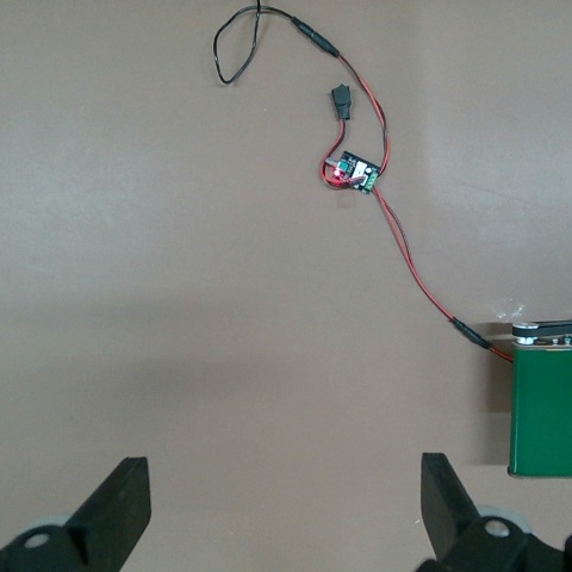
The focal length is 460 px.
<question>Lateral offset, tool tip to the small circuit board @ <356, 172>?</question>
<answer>5.7 centimeters right, roughly.</answer>
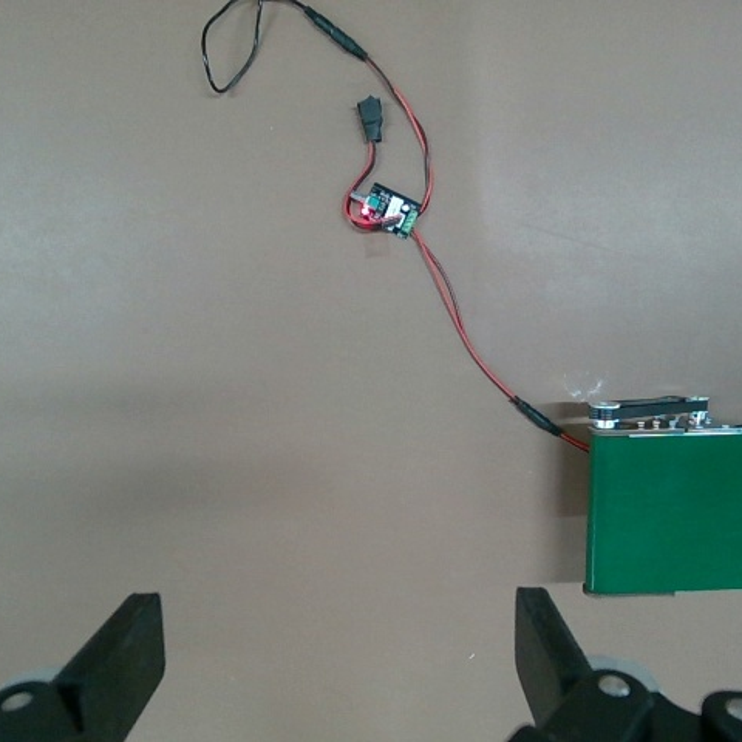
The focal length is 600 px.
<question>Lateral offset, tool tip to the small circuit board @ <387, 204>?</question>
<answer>1.6 centimeters right, roughly.</answer>
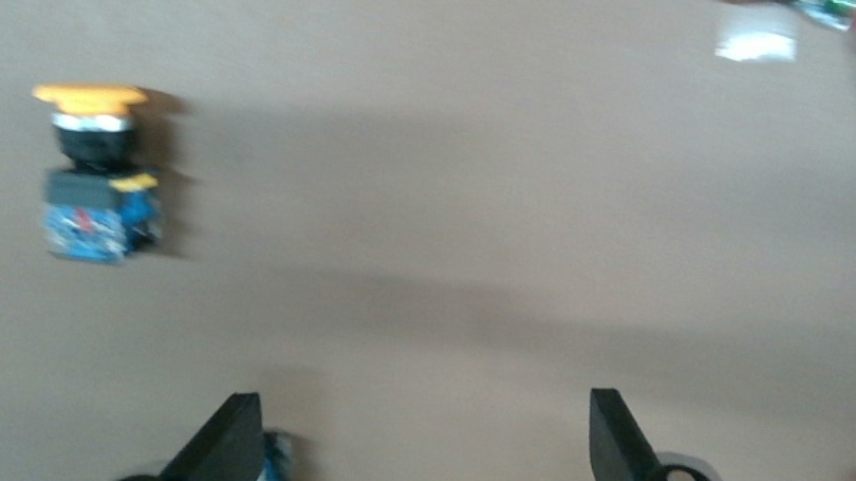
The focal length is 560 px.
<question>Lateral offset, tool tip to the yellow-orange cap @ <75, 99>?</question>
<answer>15.8 centimeters left, roughly.</answer>
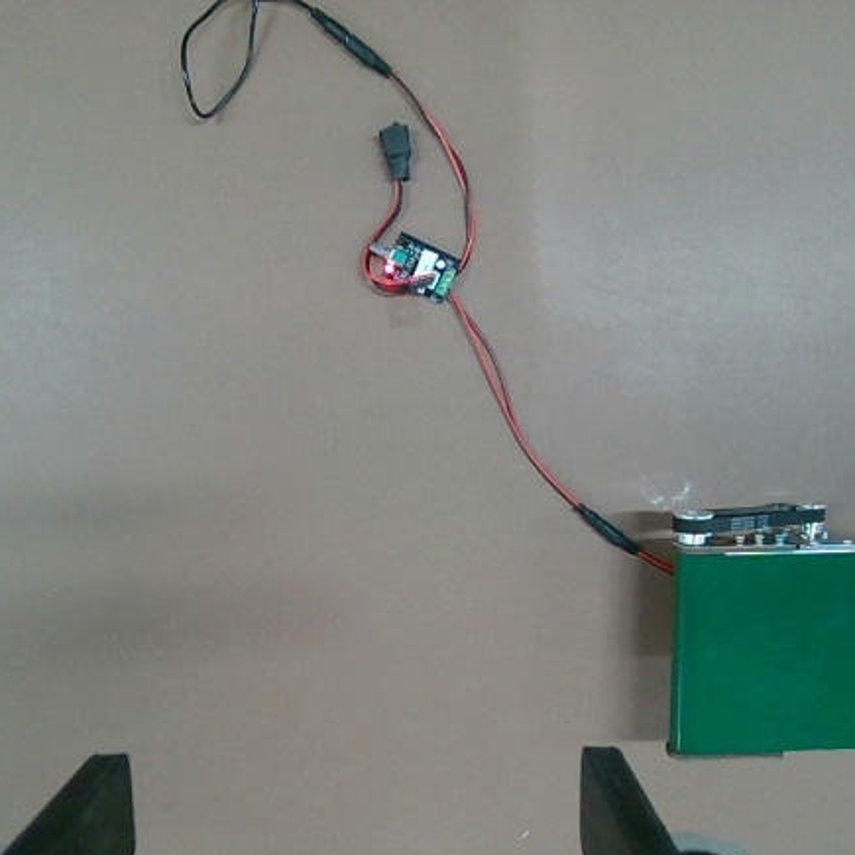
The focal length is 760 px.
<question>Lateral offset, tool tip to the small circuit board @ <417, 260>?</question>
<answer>1.6 centimeters right, roughly.</answer>
